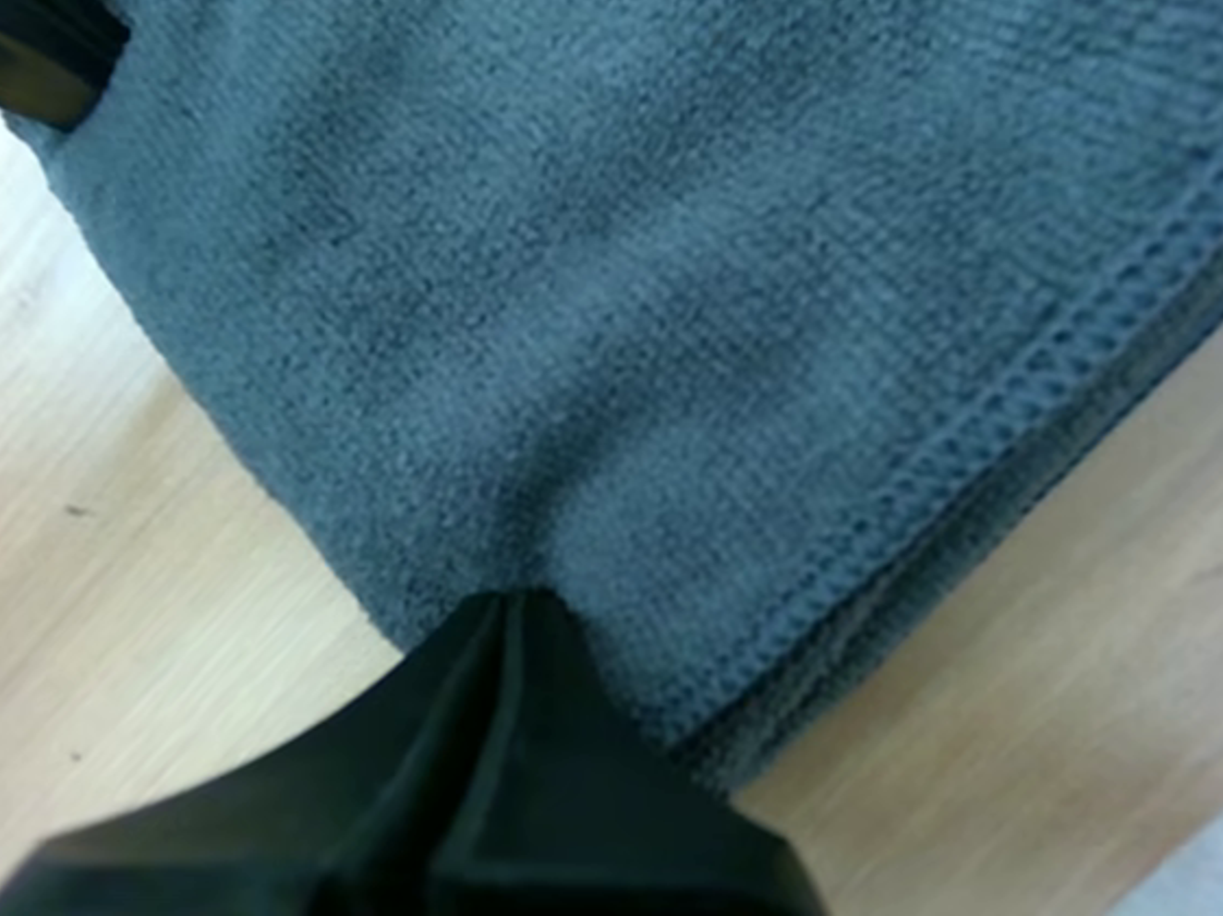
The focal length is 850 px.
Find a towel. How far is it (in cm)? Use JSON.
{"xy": [670, 221], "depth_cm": 10.9}
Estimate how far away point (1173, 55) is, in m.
0.090
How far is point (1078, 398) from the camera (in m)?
0.092
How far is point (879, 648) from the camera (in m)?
0.106
